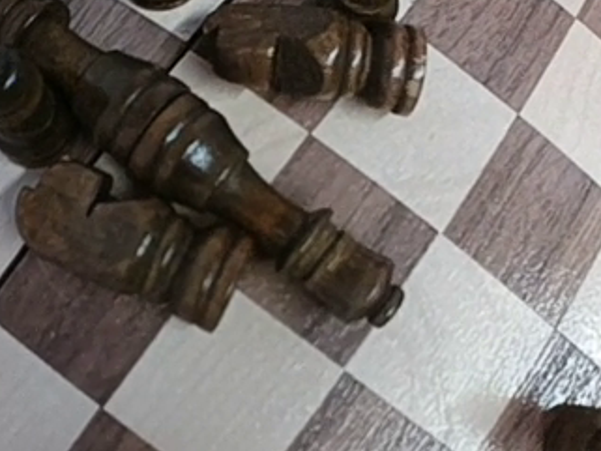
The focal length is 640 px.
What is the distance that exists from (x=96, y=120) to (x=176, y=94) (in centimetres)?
1.3

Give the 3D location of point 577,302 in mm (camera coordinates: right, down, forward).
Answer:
(55, 14, 119)

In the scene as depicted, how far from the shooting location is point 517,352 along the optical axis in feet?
0.378

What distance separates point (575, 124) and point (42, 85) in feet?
0.336

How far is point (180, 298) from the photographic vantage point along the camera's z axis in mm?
96

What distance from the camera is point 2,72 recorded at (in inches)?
3.36

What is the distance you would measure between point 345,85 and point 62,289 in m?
0.060

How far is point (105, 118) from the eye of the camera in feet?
0.315

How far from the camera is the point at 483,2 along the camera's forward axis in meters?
0.127

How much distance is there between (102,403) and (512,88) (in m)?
0.099

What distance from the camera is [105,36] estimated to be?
0.377ft

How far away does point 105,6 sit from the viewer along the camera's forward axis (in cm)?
11.6

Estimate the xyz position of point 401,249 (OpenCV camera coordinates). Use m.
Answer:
(0.018, 0.004, 0.115)

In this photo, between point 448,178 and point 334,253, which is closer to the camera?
point 334,253

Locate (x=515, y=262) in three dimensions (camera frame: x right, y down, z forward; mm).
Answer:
(41, 7, 118)

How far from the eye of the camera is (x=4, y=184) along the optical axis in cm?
10.8

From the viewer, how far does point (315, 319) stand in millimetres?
111

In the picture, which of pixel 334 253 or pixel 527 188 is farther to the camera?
pixel 527 188

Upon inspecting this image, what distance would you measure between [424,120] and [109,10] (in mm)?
64

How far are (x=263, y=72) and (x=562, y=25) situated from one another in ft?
0.233
